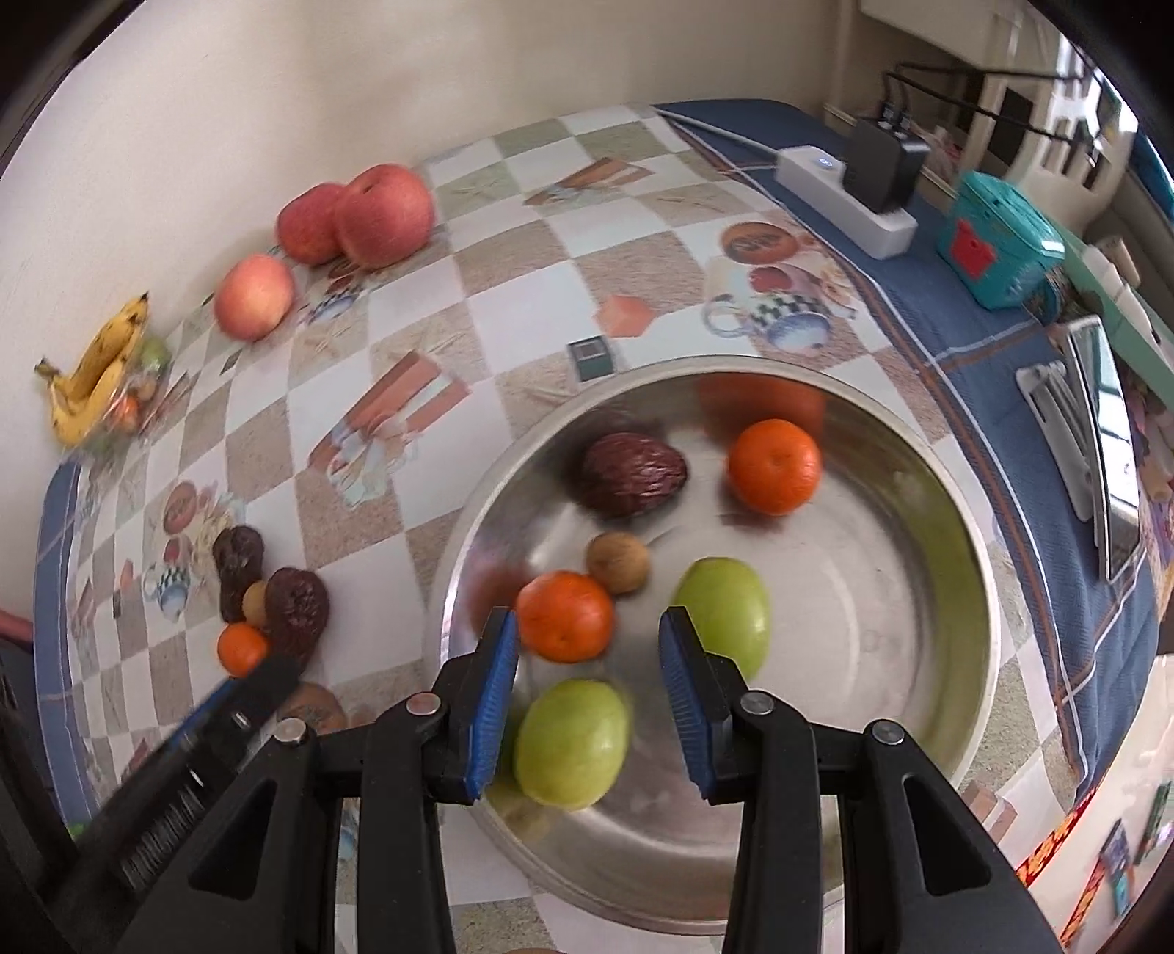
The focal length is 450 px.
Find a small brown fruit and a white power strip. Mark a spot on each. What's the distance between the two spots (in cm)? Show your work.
Small brown fruit: at (617, 558), depth ≈ 16.8 cm
White power strip: at (805, 170), depth ≈ 23.6 cm
Difference in the image plane ≈ 30.8 cm
Depth difference = 23.6 - 16.8 = 6.8 cm
Total distance = √(difference in the image plane² + depth difference²) = √(30.8² + 6.8²) = 31.5 cm
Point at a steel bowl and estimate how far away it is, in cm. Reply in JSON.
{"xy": [878, 577], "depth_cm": 16.8}
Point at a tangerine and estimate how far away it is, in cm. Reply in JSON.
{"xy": [776, 461], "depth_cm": 16.2}
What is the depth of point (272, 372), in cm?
25.4
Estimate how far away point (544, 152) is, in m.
0.302
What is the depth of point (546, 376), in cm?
22.1
